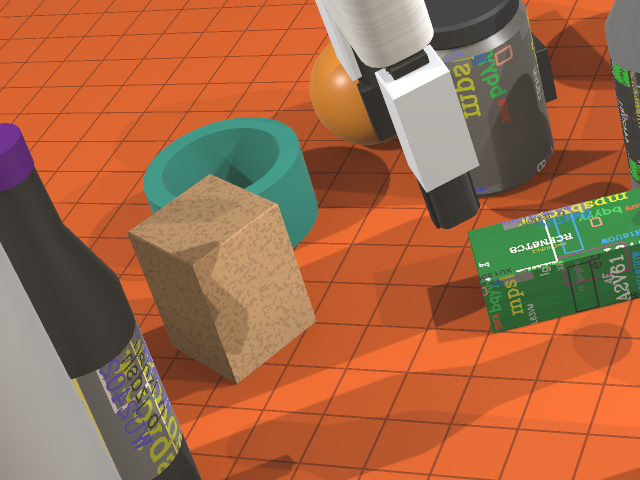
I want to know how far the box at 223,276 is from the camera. 0.886 m
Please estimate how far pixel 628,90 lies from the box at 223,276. 0.245 m
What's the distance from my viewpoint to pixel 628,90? 0.906 m
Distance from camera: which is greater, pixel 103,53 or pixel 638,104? pixel 103,53
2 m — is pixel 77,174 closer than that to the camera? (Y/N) Y
